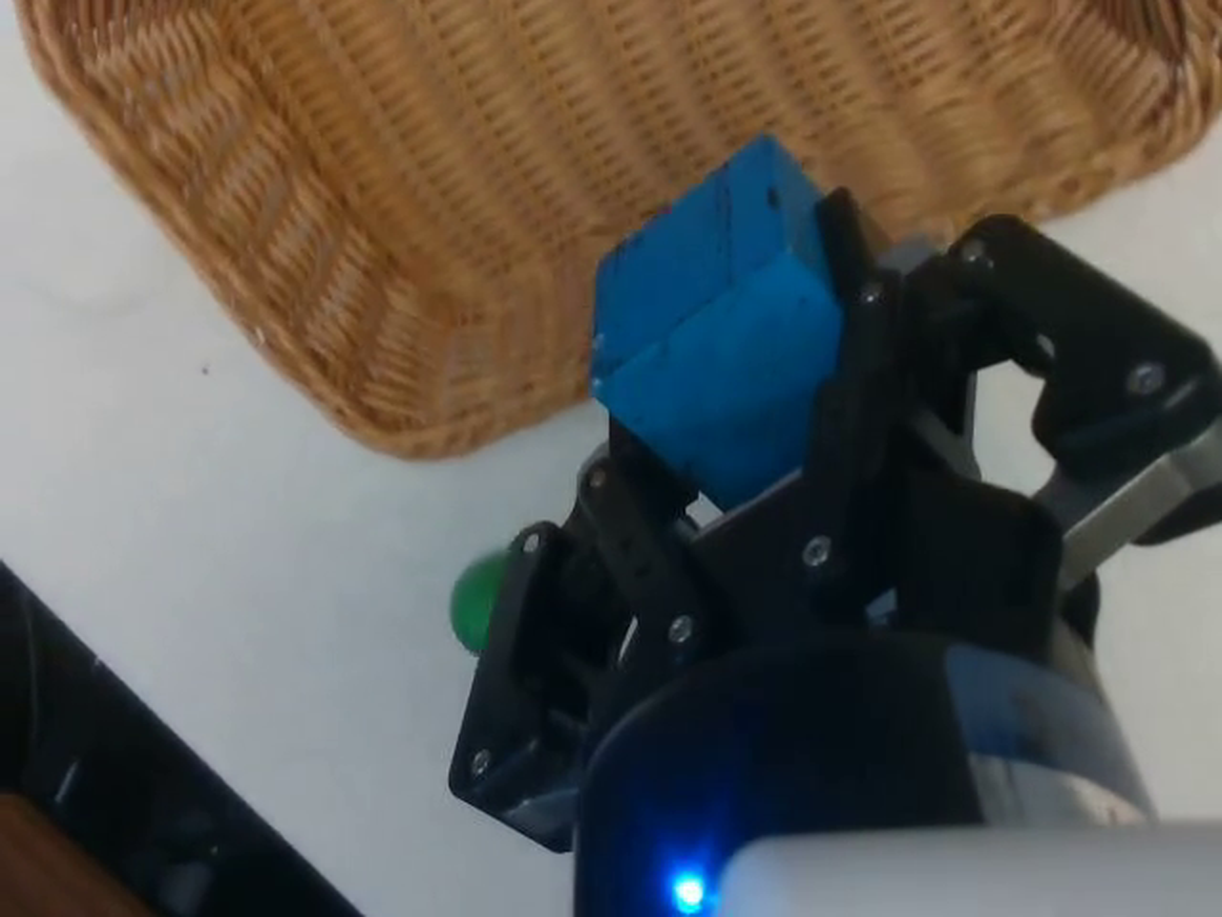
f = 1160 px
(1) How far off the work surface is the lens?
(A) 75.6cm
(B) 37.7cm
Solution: B
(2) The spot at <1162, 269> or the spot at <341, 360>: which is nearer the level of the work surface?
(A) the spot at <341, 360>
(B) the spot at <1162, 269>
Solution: B
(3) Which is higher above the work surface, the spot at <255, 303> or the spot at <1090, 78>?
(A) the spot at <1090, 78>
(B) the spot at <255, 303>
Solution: B
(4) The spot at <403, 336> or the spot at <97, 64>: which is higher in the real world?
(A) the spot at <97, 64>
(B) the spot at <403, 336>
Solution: A
